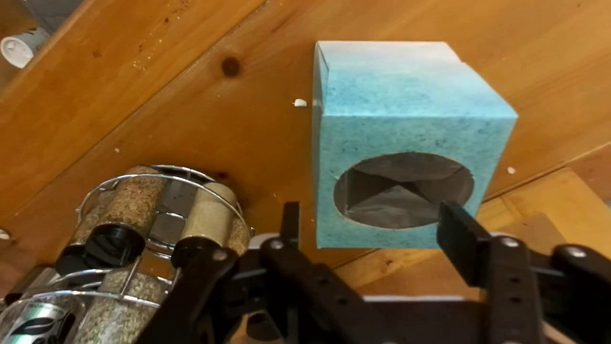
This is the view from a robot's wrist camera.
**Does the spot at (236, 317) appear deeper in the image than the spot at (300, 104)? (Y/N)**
N.

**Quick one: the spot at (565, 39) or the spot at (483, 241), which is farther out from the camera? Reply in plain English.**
My answer is the spot at (565, 39).

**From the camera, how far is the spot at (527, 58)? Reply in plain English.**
I'd say 29.6cm.

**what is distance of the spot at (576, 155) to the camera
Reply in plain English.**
Somewhere near 35.6cm.

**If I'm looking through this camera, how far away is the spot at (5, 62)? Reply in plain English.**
That's 31.3cm.

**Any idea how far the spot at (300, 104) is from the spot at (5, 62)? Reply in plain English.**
Around 26.6cm, point to point.

